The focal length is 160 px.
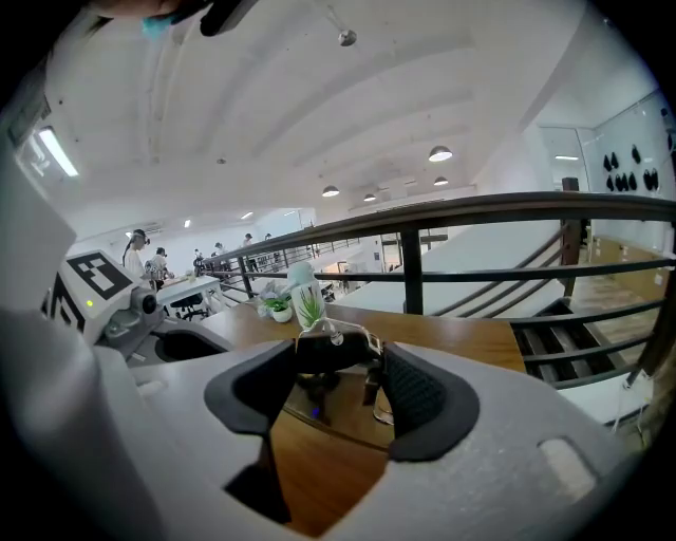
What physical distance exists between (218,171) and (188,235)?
2147 millimetres

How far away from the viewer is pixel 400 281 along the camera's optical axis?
545 mm

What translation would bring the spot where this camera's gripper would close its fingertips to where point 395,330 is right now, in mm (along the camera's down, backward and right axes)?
(92, -239, 143)

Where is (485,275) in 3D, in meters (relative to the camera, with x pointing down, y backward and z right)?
(0.023, -0.382, 0.447)

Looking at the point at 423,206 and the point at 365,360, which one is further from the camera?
the point at 423,206

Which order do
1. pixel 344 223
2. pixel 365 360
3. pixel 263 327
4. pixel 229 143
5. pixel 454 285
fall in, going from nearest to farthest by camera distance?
pixel 365 360
pixel 263 327
pixel 344 223
pixel 454 285
pixel 229 143

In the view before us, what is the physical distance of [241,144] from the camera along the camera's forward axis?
2.884 metres

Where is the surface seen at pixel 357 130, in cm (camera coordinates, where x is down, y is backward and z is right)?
(-327.1, -312.3, 48.7)

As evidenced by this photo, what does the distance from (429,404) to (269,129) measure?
14.269 ft

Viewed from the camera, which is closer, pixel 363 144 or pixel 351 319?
pixel 351 319

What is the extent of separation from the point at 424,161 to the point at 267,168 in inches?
187.93

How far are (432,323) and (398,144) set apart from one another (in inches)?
196.95

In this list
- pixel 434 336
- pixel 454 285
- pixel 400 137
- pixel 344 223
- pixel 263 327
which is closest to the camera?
pixel 434 336

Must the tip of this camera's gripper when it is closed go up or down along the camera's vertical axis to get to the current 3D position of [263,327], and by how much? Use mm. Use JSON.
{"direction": "down", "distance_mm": 138}

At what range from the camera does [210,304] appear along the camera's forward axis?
8.514 feet

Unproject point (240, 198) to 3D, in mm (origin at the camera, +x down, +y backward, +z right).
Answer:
(-1975, -3946, -2749)

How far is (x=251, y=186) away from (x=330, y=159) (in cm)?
239.9

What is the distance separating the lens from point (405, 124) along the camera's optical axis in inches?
111.65

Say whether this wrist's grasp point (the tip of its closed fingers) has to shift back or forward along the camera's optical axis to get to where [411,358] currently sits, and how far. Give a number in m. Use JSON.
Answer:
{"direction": "back", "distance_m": 0.041}

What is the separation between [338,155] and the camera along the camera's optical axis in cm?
409.2

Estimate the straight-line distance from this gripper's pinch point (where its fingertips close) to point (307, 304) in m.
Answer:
0.267

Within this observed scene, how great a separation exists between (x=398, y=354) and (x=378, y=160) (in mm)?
5575

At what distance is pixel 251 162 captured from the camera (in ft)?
12.004

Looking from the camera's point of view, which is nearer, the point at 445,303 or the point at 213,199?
the point at 445,303

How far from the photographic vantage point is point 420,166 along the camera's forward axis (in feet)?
14.260

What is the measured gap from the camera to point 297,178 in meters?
4.657

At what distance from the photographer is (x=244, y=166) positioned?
360.4 cm
